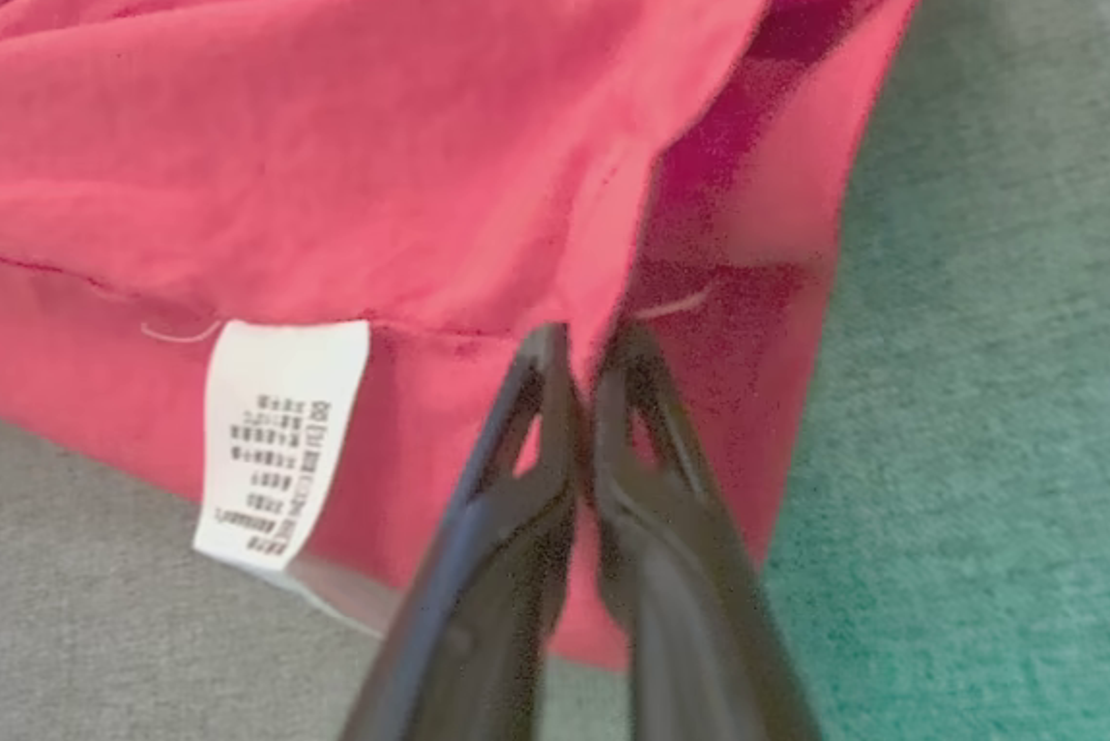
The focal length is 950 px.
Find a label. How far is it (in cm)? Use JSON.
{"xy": [287, 370], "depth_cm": 13.0}
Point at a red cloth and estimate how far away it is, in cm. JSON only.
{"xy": [424, 76], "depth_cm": 13.2}
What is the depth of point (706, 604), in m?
0.067
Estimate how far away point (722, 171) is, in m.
0.113
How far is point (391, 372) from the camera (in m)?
0.127
